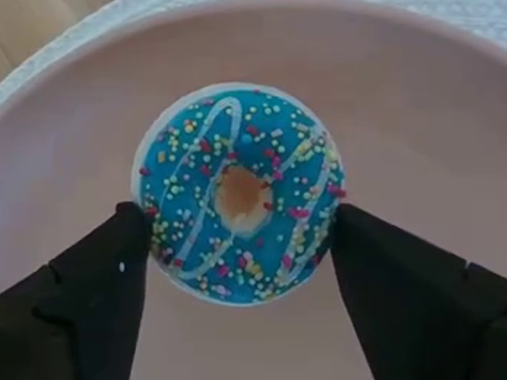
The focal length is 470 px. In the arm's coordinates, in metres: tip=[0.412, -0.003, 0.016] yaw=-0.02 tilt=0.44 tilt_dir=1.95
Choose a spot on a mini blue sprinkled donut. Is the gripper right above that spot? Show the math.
Mini blue sprinkled donut: pixel (237, 195)
Where the gripper would land: (235, 223)
Gap right in the picture ~ 0.001 m
Gap up in the picture ~ 0.007 m
Picture right, in the arm's axes = (cos(yaw), sin(yaw)) = (cos(-0.02), sin(-0.02)) = (1.000, -0.020)
Picture up, in the arm's axes = (-sin(yaw), cos(yaw)) = (0.020, 1.000)
Move = gap right * picture right + gap up * picture up = 0.001 * (1.000, -0.020) + 0.007 * (0.020, 1.000) = (0.001, 0.007) m
Target = tip + move = (0.412, -0.003) + (0.001, 0.007) = (0.413, 0.004) m
Distance to move = sqrt(0.001**2 + 0.007**2) = 0.007 m
Lined up (within 0.02 m)? 0.007 < 0.02, so yes
